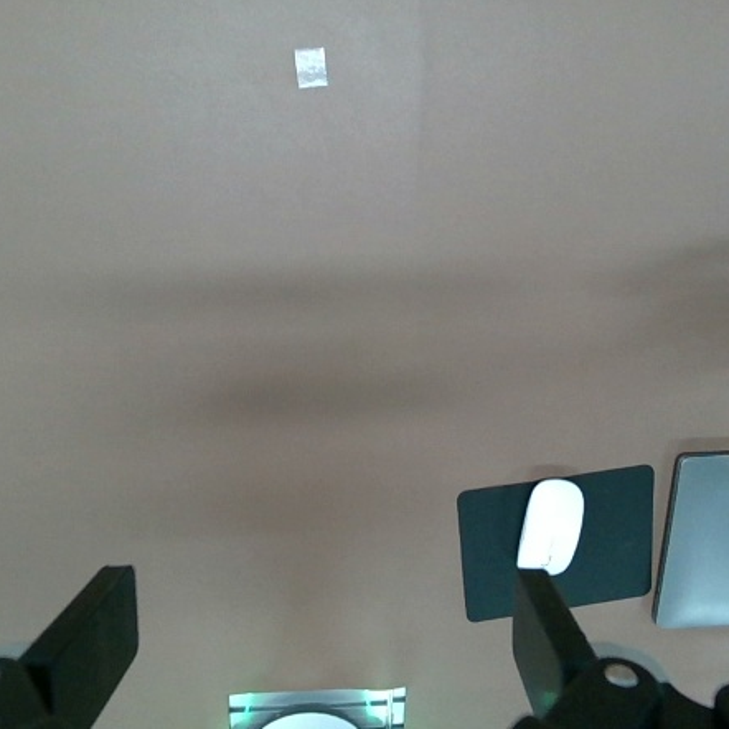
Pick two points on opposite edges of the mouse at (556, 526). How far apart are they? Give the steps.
Actual span ≈ 6.1 cm
Opposite edges: (524, 521), (581, 530)
Span in pixels = √((581 − 524)² + (530 − 521)²) = 58 px
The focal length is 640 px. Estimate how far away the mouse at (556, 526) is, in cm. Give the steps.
Distance from the camera = focal length × actual span / span in pixels = 640 × 6.1 / 58 = 67.3 cm
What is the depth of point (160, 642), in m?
0.672
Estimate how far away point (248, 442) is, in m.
0.614
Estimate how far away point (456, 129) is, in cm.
54.5
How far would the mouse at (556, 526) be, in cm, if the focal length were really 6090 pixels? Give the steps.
Distance from the camera = focal length × actual span / span in pixels = 6090 × 6.1 / 58 = 640.5 cm
